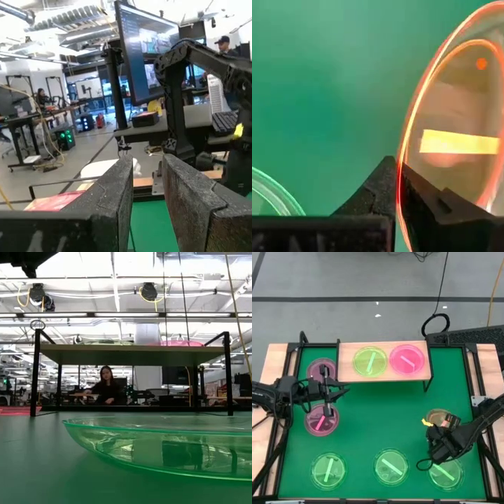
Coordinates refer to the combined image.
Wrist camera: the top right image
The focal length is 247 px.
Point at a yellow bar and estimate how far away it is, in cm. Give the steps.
Pixel: (458, 142)
Opposite edges: (459, 153), (460, 133)
Span in the image = √((460 − 459)² + (153 − 133)²) = 20 px
Actual span ≈ 1.3 cm
Depth = focal length × actual span / span in the image = 247 × 1.3 / 20 = 16.1 cm
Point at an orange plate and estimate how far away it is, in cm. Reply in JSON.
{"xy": [470, 129], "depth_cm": 16.5}
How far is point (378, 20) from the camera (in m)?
0.15
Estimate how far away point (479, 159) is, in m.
0.16
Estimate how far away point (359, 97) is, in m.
0.16
